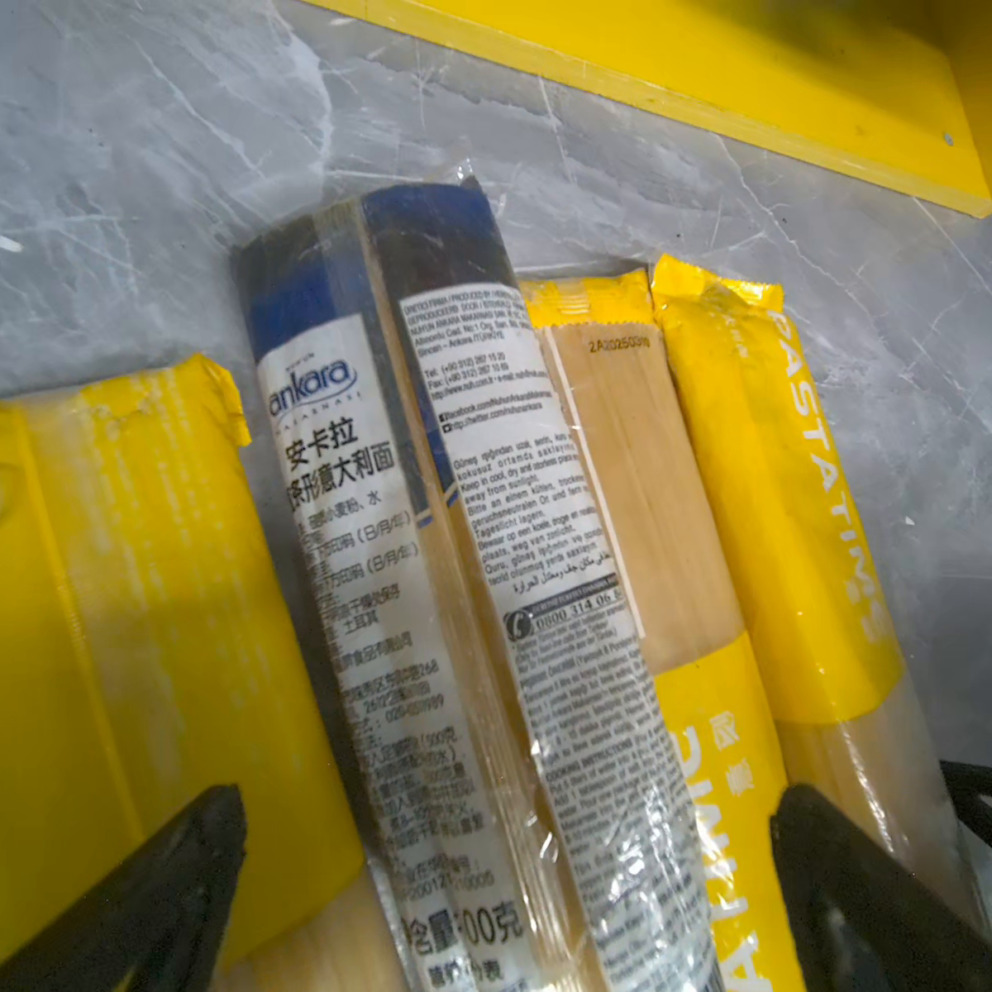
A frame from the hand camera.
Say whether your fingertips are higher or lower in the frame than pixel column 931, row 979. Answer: In the frame, the fingertips appear higher than pixel column 931, row 979.
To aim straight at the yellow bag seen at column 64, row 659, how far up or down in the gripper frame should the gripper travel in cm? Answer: 1.0 cm up in the tool frame.
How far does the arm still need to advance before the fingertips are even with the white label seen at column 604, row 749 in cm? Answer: About 3.7 cm.
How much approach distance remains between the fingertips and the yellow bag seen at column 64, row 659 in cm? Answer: About 2.7 cm, forward only.
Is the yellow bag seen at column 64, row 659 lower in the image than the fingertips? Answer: No.
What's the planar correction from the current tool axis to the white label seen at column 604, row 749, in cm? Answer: It's 2.4 cm right and 2.7 cm down in the gripper's frame.
